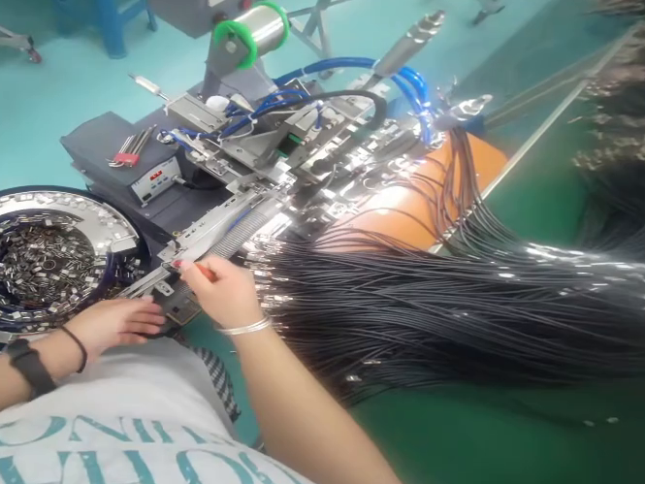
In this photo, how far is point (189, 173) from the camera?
55.7 centimetres

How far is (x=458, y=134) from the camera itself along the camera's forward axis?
683 millimetres

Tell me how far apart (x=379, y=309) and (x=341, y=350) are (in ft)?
0.299

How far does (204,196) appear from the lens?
1.955 feet

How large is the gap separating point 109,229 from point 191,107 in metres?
0.307

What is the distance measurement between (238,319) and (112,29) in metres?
1.841

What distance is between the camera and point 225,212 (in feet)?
1.515

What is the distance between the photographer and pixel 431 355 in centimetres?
50.1

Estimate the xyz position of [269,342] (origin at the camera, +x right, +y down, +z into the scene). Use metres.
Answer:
(-0.053, 0.136, 0.324)

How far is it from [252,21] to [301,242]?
0.384 metres

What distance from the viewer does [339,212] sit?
473 mm

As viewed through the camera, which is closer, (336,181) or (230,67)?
(230,67)

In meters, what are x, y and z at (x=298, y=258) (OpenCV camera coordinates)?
(-0.037, 0.034, 0.501)

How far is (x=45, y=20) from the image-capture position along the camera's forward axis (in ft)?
3.258

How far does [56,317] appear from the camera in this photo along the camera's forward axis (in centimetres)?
30.1

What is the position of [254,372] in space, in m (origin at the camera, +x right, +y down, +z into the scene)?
(-0.065, 0.171, 0.309)

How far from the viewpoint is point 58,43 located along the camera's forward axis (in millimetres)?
1046

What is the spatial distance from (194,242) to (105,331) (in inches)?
8.42

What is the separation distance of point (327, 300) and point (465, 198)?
14.97 inches
